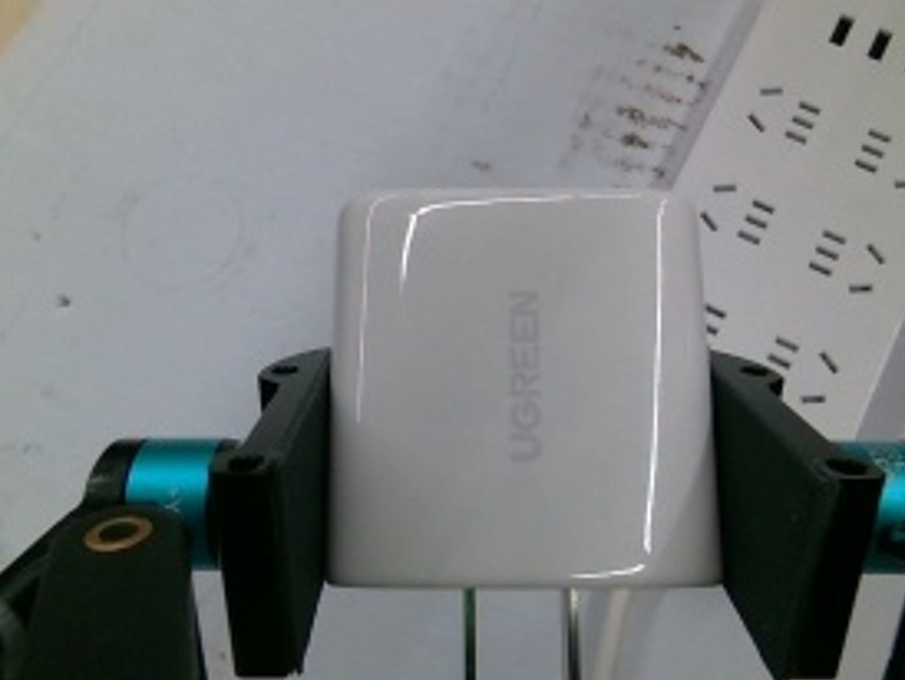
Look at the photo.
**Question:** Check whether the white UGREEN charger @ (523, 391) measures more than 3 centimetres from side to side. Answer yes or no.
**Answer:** yes

